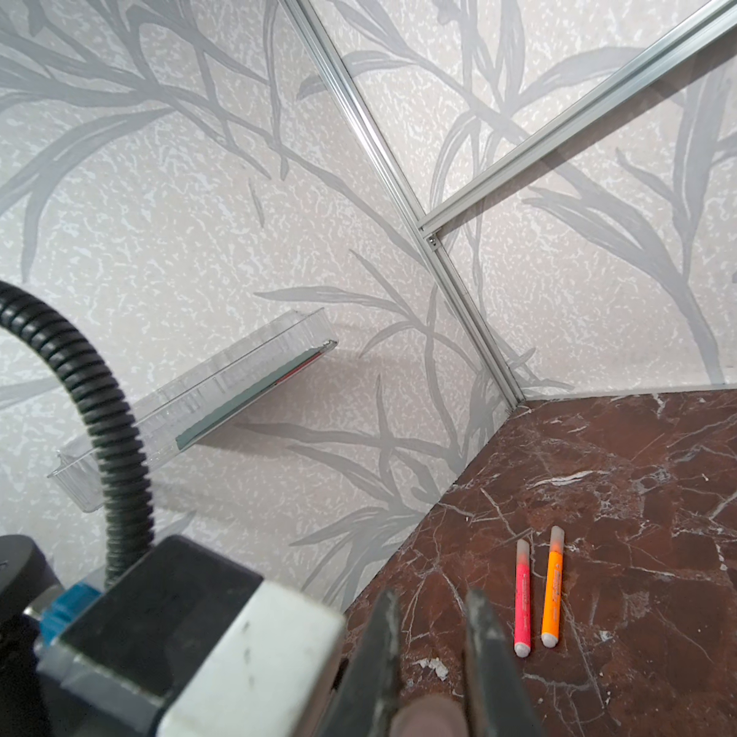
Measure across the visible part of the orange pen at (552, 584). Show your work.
True size ≈ 13.0 cm
Endpoints: (549, 647), (556, 526)
Apparent size = √((556 − 549)² + (647 − 526)²) = 121 px
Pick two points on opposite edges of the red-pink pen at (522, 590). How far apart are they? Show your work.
True size ≈ 13.1 cm
Endpoints: (522, 539), (522, 656)
Apparent size = 656 − 539 = 117 px
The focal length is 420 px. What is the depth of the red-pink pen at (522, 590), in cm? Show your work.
Distance = focal length × true size ÷ apparent size = 420 × 13.1 ÷ 117 = 47.0 cm
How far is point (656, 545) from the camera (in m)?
0.426
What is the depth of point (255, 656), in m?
0.077
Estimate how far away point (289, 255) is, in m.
0.696
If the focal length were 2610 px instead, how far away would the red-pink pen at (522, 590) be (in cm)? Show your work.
Distance = focal length × true size ÷ apparent size = 2610 × 13.1 ÷ 117 = 292.2 cm
